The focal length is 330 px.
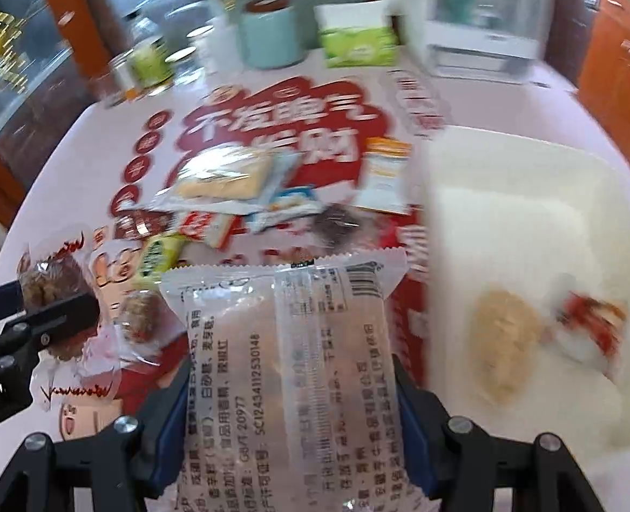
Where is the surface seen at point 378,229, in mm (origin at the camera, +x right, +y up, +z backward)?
(64, 26, -325)

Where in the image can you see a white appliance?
(480, 4)

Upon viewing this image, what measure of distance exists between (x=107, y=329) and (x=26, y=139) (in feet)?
4.77

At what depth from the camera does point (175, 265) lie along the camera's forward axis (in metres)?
0.33

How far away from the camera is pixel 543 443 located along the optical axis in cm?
6.3

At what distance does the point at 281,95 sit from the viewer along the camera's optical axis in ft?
1.64

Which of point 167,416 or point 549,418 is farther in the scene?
point 549,418

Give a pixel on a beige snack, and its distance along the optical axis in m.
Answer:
[502,344], 0.230 m

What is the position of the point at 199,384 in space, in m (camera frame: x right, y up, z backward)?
(-0.036, -0.041, -0.094)

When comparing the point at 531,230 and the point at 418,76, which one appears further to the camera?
the point at 418,76

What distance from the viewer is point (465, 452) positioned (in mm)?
64

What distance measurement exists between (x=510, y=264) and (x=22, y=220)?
751 millimetres

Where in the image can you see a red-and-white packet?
(588, 328)

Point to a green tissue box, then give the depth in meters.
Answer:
(356, 42), 0.496 meters

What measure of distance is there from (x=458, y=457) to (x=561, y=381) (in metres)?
0.26

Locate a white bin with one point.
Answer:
(534, 204)

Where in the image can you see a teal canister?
(270,36)

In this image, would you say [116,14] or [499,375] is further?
[116,14]

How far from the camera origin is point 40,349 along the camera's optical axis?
9.5 centimetres

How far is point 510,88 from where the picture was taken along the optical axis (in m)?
0.49

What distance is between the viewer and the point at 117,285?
0.33 meters

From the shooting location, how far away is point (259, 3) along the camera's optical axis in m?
0.47
